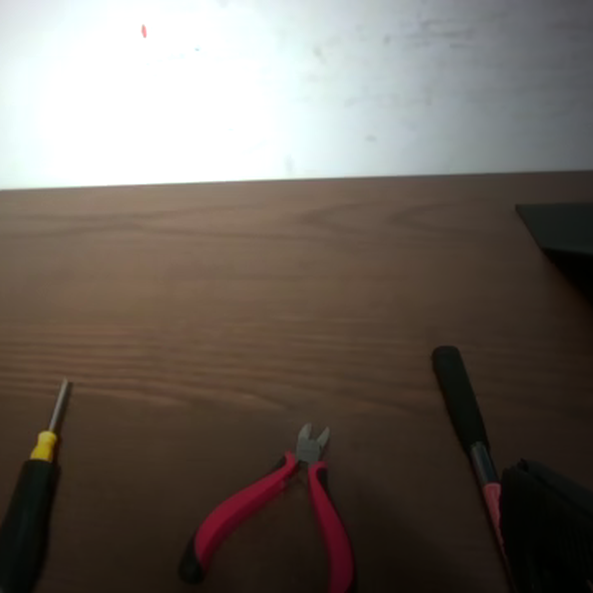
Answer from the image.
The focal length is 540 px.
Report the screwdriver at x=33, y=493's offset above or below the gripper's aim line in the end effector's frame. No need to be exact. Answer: 6 inches down in the wrist view.
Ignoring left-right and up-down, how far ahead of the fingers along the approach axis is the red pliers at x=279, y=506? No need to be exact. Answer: Approximately 5 inches.
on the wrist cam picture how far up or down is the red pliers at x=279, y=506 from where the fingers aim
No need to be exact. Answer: Move 6 inches down.
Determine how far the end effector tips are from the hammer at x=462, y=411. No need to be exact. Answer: 10 inches away.
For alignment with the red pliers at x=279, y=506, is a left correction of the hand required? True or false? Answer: false
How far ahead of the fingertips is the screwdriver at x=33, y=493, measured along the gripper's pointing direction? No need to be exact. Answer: Around 5 inches to go.
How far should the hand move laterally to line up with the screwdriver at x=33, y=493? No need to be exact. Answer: Close to 4 inches to the left.
